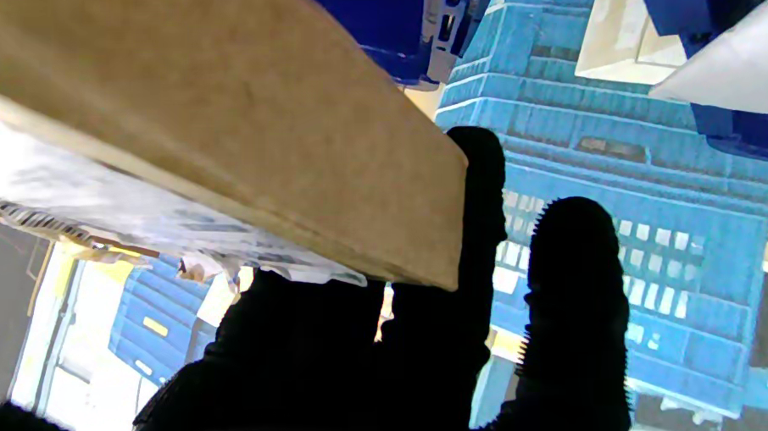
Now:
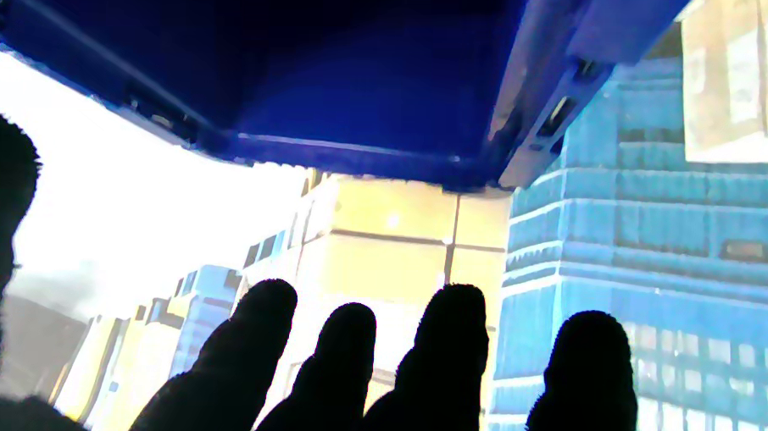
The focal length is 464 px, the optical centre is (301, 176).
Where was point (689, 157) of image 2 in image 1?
[577, 72]
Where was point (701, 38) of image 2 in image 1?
out of view
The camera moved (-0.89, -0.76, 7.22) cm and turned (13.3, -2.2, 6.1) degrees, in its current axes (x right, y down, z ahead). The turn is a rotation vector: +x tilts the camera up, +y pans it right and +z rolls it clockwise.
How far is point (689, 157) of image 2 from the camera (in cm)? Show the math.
Match in image 1: (577, 72)
Lens distortion: small
Corrected for the turn = (577, 72) rotated by (-13.3, 2.2, -6.1) degrees = (585, 151)
Disparity in x = 585 - 689 = -104 px
Pixels from centre = 585 - 301 = 284 px
Depth = (focal length · move right - pixels from centre · move ahead) / disparity = (464 · (-0.89) - 284 · 7.22) / (-104) = (-412.96 - 2050.48) / (-104) = -2463.44 / (-104) = 23.7 cm
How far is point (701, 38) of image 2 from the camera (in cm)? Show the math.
Match in image 1: out of view, so can't triangulate
Depth ≈ 24.7 cm
